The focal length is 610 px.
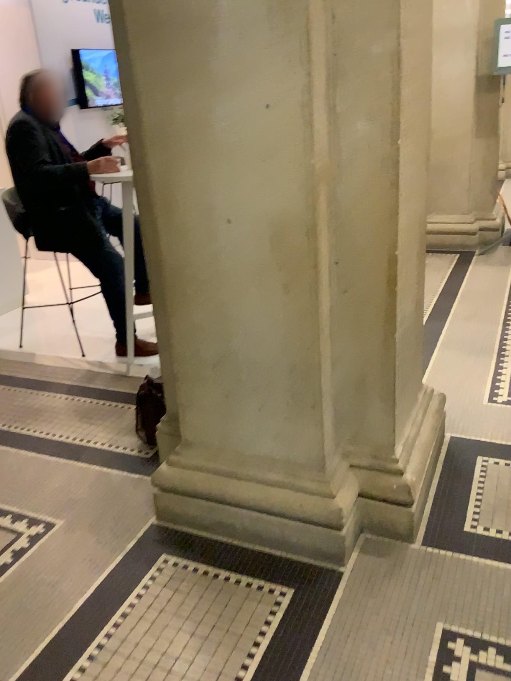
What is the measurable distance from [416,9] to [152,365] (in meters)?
2.32

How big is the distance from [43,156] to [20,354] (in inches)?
51.3

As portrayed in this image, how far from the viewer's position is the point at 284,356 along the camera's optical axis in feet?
6.20

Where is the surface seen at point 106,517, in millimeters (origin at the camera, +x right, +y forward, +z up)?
(-562, 2307, -670)

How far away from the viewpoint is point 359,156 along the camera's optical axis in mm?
1739

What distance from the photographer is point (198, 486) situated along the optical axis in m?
2.14

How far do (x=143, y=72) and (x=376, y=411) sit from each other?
1.26m

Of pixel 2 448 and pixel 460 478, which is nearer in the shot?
pixel 460 478

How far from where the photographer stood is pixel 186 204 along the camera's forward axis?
182cm

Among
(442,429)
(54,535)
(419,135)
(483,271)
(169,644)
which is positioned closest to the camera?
(169,644)

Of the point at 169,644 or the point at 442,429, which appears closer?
the point at 169,644

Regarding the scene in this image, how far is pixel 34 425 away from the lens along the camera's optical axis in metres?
3.01

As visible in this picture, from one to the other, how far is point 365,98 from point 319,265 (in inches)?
18.6

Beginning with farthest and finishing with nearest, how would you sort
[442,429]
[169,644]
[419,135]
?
[442,429]
[419,135]
[169,644]

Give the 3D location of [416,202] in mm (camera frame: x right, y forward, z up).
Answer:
(534, 2025, 459)

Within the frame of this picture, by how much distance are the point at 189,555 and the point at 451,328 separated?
2321 mm

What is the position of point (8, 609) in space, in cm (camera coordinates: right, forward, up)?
(-77, 191, -84)

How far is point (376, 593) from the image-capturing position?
187cm

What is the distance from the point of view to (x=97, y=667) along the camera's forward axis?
66.7 inches

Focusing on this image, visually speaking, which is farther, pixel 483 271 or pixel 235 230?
pixel 483 271

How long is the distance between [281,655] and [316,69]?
157 cm

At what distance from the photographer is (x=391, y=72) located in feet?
5.39

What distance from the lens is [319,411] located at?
75.3 inches
